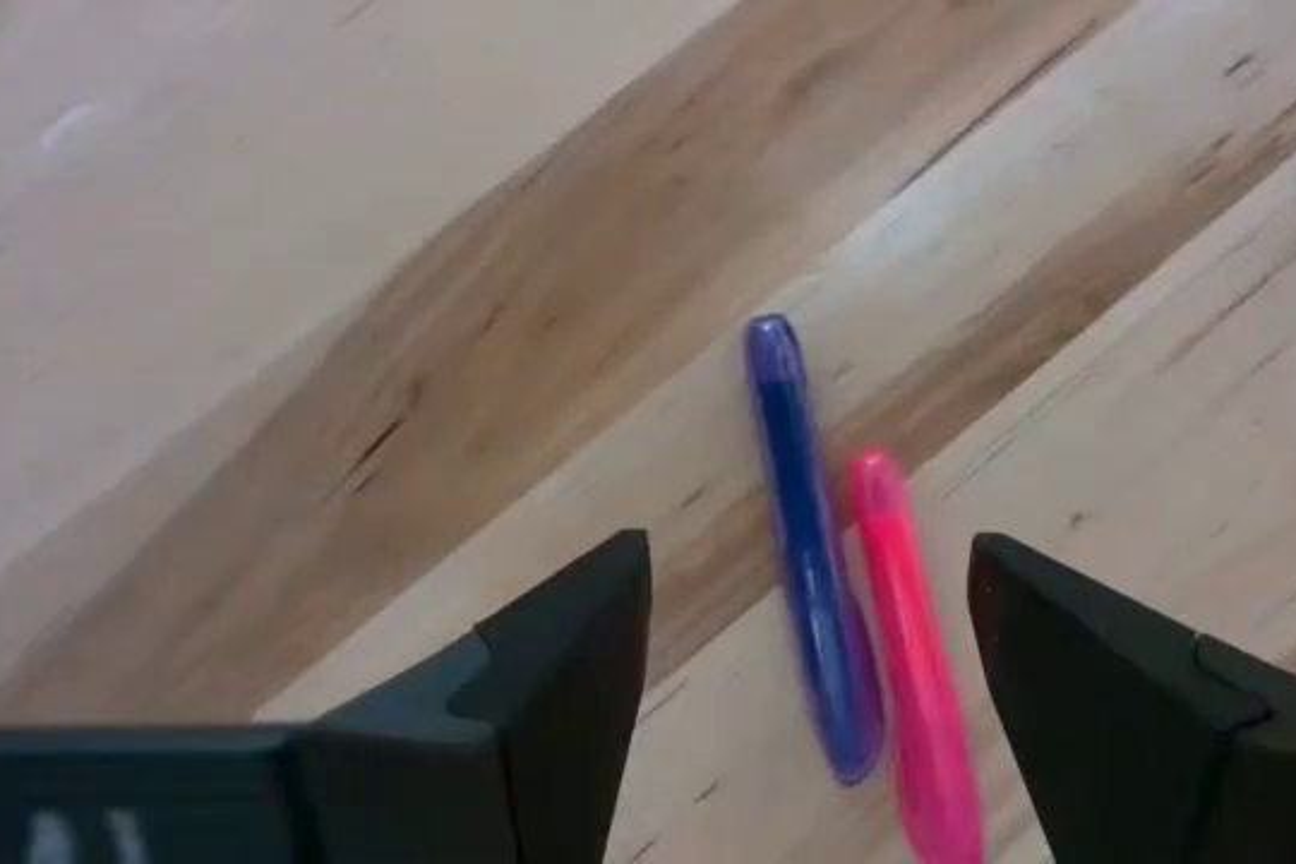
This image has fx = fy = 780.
the blue marker near [826, 613] measured width ... 11 millimeters.
max dimension of the blue marker near [826, 613] ... 91 millimeters.
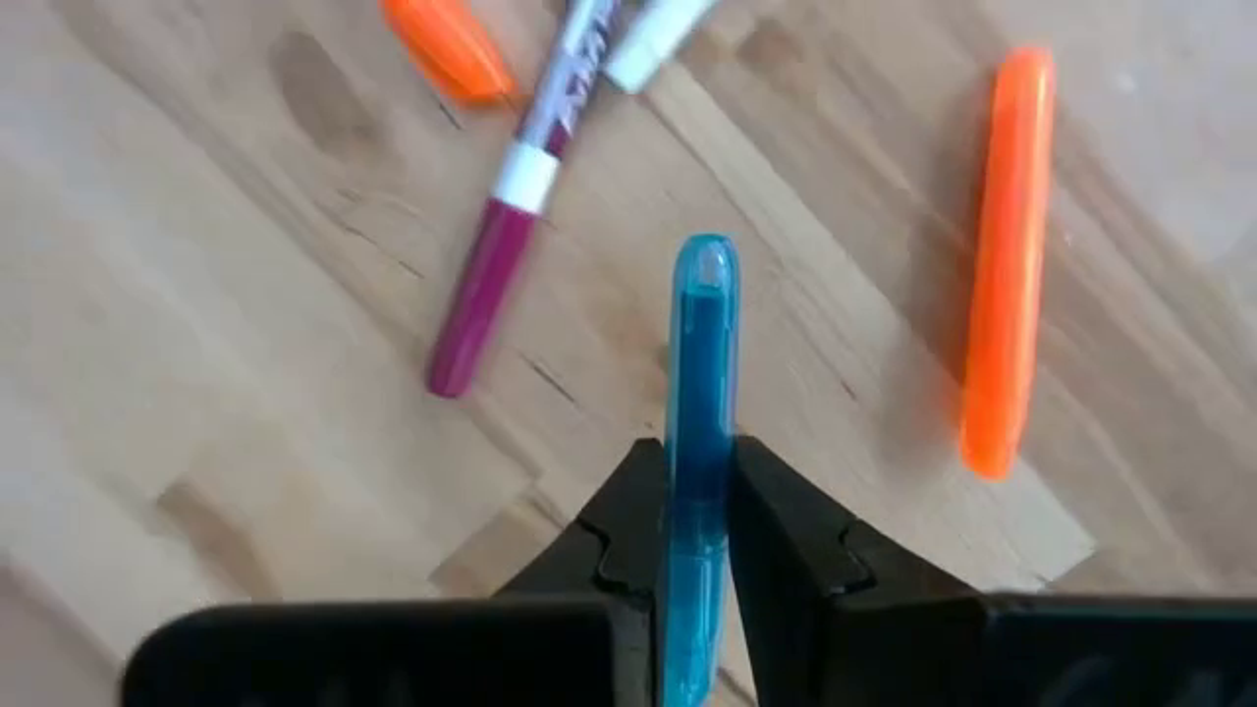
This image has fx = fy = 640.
max dimension of the orange marker near [1002, 315] ... 93 millimeters.
